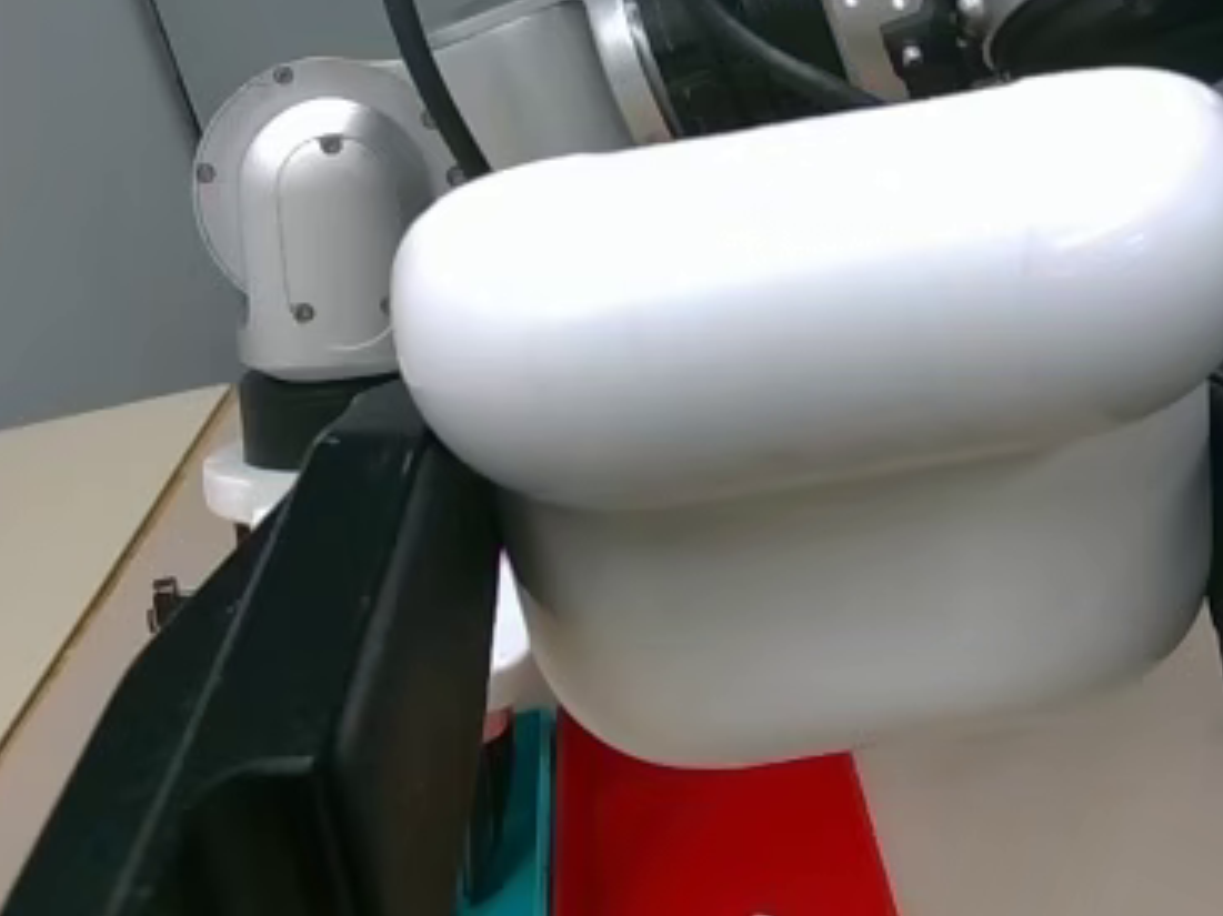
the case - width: 4 cm
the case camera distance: 7 cm
